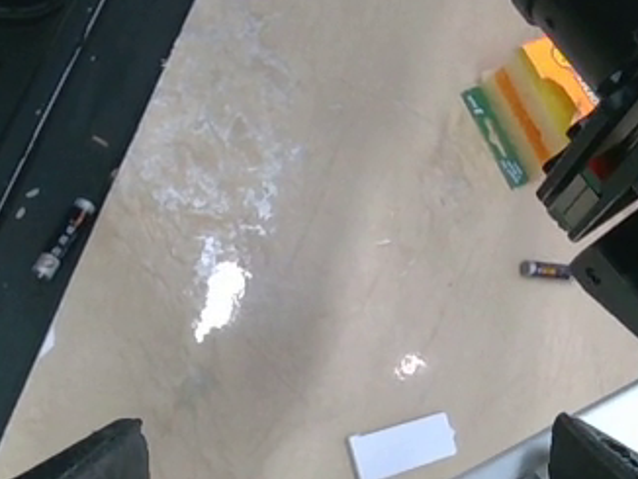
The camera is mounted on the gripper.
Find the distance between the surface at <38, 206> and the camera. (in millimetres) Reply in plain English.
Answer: The surface at <38, 206> appears at a camera distance of 371 mm.
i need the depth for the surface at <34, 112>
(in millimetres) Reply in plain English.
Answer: The depth of the surface at <34, 112> is 372 mm.
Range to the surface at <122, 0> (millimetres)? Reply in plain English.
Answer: The camera is separated from the surface at <122, 0> by 423 mm.
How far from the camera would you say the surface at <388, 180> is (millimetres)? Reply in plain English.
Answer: The camera sees the surface at <388, 180> at a depth of 445 mm.
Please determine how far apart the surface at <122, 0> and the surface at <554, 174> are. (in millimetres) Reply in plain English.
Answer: In the real scene, the surface at <122, 0> and the surface at <554, 174> are separated by 306 mm, point to point.
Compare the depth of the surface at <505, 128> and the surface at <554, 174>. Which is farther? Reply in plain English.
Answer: Between the surface at <505, 128> and the surface at <554, 174>, the object deeper in the scene is the surface at <505, 128>.
